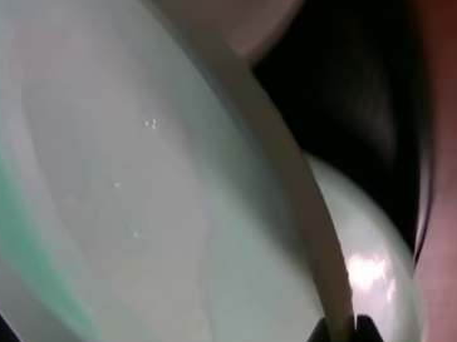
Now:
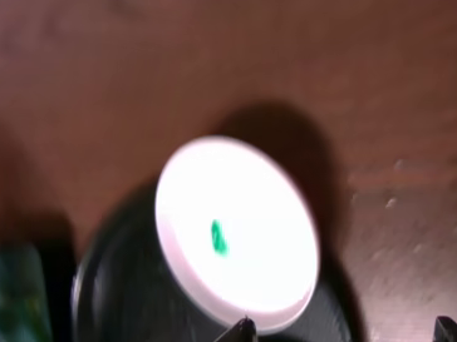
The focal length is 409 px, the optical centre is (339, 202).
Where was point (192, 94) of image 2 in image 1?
out of view
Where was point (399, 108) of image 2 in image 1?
out of view
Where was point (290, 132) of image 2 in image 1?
out of view
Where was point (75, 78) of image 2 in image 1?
out of view
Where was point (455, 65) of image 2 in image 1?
out of view
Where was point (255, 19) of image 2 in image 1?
out of view
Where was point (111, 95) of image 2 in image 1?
out of view
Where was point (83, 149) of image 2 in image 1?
out of view
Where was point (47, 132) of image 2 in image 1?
out of view
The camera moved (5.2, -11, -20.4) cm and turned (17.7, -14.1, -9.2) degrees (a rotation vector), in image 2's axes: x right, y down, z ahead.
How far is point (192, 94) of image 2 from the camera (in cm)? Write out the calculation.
In image 1: out of view, so can't triangulate
Estimated depth ~ 42.2 cm
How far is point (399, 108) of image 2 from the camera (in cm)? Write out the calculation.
In image 1: out of view, so can't triangulate
Estimated depth ~ 34.7 cm
